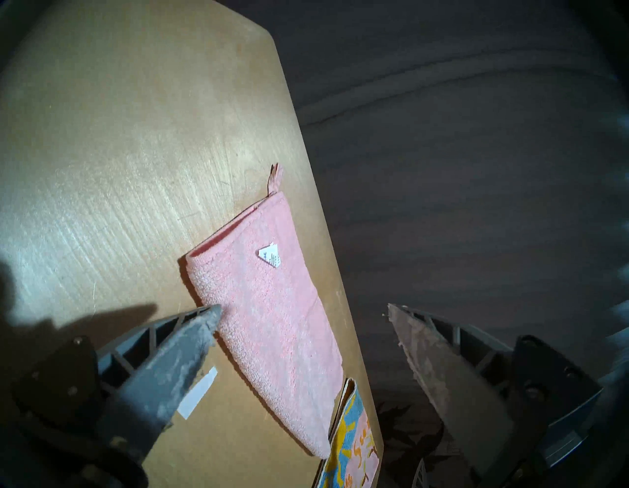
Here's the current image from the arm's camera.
(1) I'm checking: point x=105, y=175 further than 30 cm from the camera?
[1] Yes
[2] No
Solution: 2
(2) Of point x=252, y=342 and point x=457, y=421, which lies nearer to the camera?
[1] point x=252, y=342
[2] point x=457, y=421
Solution: 2
(3) Next, the distance between point x=487, y=82 and point x=457, y=421.
[1] 53.6 cm
[2] 28.3 cm
[3] 101.5 cm
Solution: 3
(4) How far from the camera would you say point x=487, y=82 is?
[1] 105.3 cm
[2] 165.5 cm
[3] 42.7 cm
[4] 67.0 cm
Solution: 4
(5) Point x=356, y=314 or point x=391, y=141, farther from camera?
[1] point x=391, y=141
[2] point x=356, y=314
Solution: 2
(6) I want to know how far point x=346, y=310 is from the camera.
[1] 83.6 cm
[2] 136.1 cm
[3] 51.3 cm
[4] 221.7 cm
Solution: 3
(7) How far is point x=391, y=141 from point x=105, y=175?
[1] 91.1 cm
[2] 62.4 cm
Solution: 1
